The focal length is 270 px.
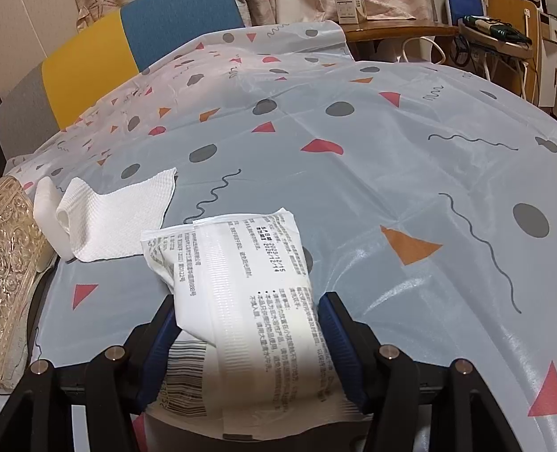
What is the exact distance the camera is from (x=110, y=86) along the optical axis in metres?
0.72

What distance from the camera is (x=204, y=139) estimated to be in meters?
0.29

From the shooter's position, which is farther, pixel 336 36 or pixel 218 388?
pixel 336 36

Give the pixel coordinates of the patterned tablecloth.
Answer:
(390, 165)

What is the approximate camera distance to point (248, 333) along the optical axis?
9.4cm

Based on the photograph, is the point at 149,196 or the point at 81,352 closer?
the point at 81,352

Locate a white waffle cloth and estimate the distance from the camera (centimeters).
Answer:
(115, 218), 22.5 centimeters

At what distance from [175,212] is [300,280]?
136 mm

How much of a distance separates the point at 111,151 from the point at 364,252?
409 millimetres

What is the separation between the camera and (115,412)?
45 millimetres

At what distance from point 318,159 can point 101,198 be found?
9.07 inches

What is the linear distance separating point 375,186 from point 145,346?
164 mm

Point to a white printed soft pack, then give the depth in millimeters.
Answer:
(239, 262), 117 millimeters

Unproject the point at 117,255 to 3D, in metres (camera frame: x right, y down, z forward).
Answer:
(-0.126, 0.023, 0.187)

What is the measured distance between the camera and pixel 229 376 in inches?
3.35

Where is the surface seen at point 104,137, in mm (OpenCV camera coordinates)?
(-351, -184, 455)

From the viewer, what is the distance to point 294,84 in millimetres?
350

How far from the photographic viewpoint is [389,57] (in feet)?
2.31

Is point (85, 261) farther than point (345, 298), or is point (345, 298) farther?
point (85, 261)

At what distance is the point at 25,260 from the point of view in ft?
0.50
